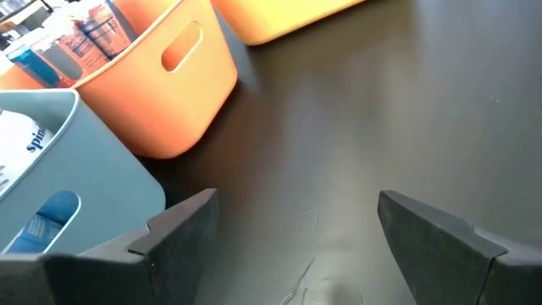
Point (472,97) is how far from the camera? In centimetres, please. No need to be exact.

21 centimetres

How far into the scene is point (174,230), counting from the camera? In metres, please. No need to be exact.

0.07 metres

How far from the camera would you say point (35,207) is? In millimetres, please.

155 millimetres

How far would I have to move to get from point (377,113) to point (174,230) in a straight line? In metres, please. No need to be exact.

0.21 metres

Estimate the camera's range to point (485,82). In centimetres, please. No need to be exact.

21 centimetres

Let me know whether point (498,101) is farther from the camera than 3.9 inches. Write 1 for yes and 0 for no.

1

